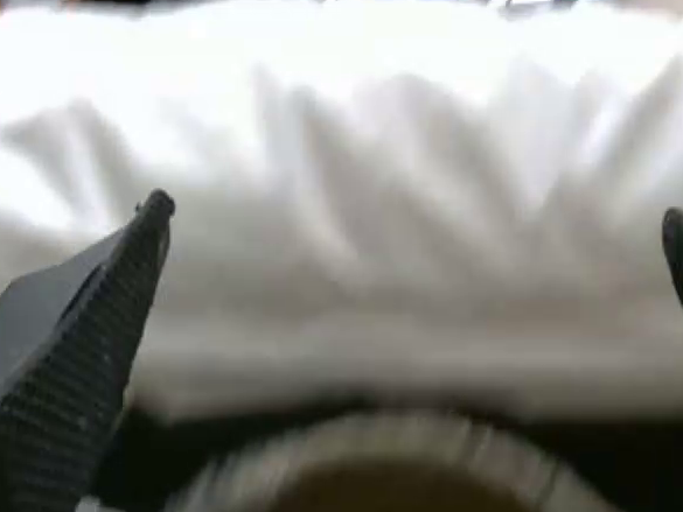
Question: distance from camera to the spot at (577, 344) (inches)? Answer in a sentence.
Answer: It's 15 inches away.

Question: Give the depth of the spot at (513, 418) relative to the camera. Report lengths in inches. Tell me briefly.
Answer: Approximately 16 inches.

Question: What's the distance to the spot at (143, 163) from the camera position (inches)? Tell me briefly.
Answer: Roughly 15 inches.

